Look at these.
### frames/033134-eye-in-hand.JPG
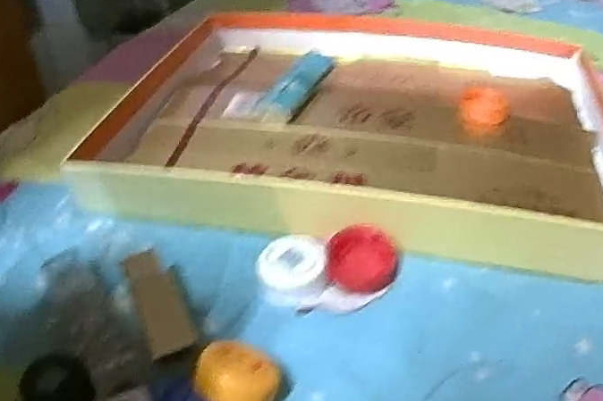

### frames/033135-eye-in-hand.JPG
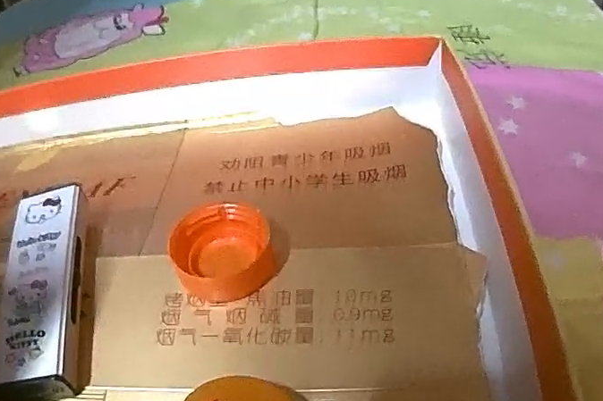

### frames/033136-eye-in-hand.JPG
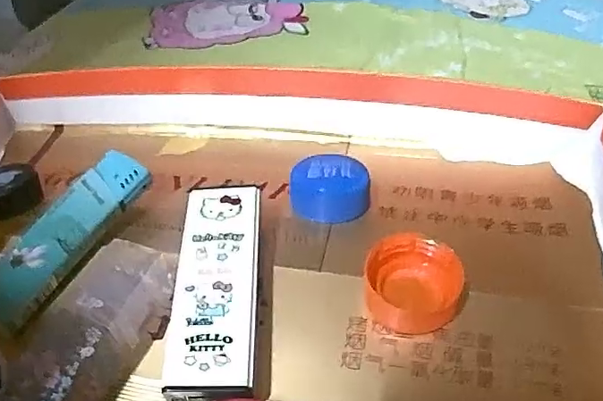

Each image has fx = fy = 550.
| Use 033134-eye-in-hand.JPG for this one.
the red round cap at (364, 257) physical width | 1.3in |
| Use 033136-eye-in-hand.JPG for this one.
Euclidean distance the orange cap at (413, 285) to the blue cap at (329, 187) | 2.0in |
